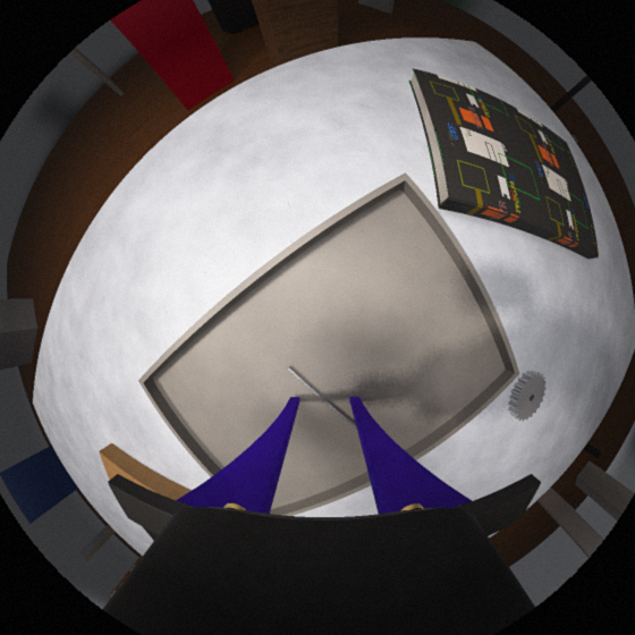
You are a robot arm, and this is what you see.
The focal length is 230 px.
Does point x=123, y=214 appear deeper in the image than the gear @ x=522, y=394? Yes
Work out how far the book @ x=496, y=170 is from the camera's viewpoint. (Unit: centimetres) 10.5 cm, roughly.
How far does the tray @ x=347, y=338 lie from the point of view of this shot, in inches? Approximately 5.3 in.
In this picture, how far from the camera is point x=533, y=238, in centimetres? Approximately 12.2 cm.
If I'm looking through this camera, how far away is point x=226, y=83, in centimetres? 70.1 cm from the camera.
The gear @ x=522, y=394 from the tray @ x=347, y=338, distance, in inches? Roughly 6.1 in.
